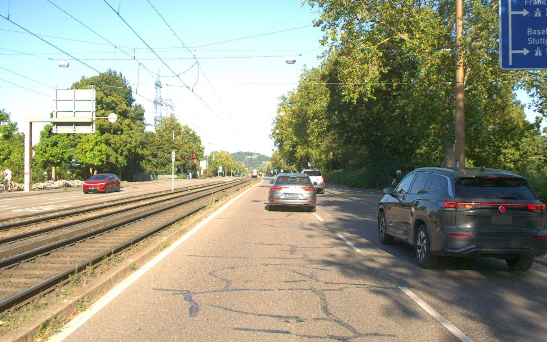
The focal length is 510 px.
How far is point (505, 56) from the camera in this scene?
1551cm

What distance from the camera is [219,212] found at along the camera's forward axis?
1934 cm

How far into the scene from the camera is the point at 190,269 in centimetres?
802

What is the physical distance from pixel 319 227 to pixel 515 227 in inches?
307

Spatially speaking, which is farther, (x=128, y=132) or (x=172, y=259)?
(x=128, y=132)

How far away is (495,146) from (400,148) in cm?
612

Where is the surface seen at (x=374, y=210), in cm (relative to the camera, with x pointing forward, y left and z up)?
(2160, -432, -160)

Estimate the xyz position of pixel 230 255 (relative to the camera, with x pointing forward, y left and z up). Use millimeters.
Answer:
(9410, 790, -1483)

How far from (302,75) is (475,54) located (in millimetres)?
42041

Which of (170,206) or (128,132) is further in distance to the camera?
(128,132)

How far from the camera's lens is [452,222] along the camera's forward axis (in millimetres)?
7280

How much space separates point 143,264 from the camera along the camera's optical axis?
810 centimetres

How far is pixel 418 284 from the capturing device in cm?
722

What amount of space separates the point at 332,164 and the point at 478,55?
51353 mm

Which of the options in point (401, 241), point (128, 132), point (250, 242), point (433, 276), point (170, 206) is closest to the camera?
point (433, 276)

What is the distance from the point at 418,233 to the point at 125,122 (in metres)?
69.9

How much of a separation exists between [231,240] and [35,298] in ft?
16.7

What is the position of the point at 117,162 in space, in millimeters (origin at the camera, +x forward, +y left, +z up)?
(74267, 22679, 1212)

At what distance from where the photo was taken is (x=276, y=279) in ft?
24.1

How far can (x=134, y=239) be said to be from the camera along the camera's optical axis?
13.4 m

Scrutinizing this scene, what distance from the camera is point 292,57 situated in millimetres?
33140

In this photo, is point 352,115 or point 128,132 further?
point 128,132

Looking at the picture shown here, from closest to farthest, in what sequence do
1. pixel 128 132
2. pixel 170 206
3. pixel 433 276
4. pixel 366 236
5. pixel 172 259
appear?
1. pixel 433 276
2. pixel 172 259
3. pixel 366 236
4. pixel 170 206
5. pixel 128 132
